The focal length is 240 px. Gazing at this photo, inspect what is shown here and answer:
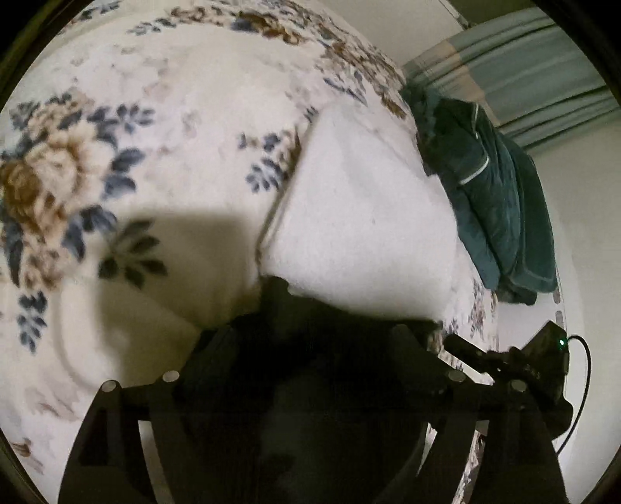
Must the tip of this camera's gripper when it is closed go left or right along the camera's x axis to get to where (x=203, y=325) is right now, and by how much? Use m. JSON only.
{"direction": "left", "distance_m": 0.068}

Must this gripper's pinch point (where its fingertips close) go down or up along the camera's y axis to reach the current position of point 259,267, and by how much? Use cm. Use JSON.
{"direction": "up", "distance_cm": 3.2}

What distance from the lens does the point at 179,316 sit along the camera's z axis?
0.431 feet

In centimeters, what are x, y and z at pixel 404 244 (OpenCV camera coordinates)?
(9.8, -2.0, 22.9)

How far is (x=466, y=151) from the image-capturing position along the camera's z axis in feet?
1.309

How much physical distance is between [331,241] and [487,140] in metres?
0.562

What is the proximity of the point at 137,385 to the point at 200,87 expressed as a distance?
253 millimetres

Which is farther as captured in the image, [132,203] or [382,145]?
[382,145]

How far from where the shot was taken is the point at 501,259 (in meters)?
0.533

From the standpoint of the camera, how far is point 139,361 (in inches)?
4.21

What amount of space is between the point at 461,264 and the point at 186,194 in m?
0.546

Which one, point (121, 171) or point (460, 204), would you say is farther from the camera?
point (460, 204)

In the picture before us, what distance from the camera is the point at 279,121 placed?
0.223 m

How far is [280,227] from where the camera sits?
0.165 metres

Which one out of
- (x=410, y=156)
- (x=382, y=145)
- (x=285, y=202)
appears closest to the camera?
(x=285, y=202)

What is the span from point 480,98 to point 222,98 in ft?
4.119

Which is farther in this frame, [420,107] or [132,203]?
[420,107]

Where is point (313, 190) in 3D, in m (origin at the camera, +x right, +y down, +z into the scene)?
(0.004, -0.057, 0.179)

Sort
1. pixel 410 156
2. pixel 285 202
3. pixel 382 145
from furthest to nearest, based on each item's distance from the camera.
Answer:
pixel 410 156 → pixel 382 145 → pixel 285 202

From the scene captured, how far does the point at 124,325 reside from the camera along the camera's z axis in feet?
0.351

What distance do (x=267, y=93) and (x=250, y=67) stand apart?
0.162ft

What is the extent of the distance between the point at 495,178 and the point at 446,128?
0.172 m

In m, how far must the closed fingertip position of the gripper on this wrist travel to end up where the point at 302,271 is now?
0.052

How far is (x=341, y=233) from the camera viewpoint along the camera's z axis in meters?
0.191

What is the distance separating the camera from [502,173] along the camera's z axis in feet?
1.417

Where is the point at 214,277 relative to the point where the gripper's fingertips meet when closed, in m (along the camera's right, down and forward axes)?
(-0.064, -0.025, 0.022)

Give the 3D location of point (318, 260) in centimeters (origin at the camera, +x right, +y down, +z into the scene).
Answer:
(0.8, -0.2, 17.9)
